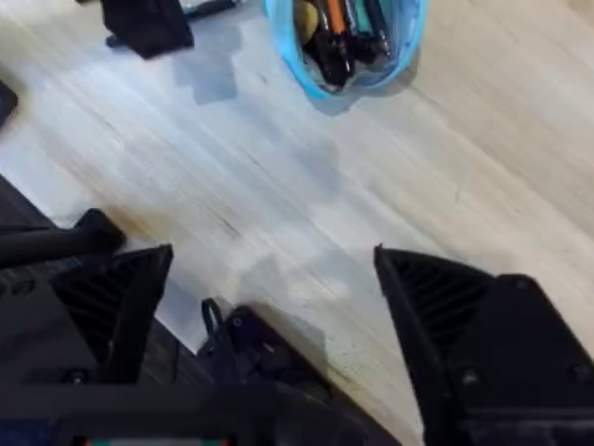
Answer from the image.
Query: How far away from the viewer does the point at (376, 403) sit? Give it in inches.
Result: 16.4
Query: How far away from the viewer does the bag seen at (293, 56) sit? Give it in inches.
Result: 12.9
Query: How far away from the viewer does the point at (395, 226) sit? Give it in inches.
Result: 16.2
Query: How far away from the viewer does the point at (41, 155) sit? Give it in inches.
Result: 17.0
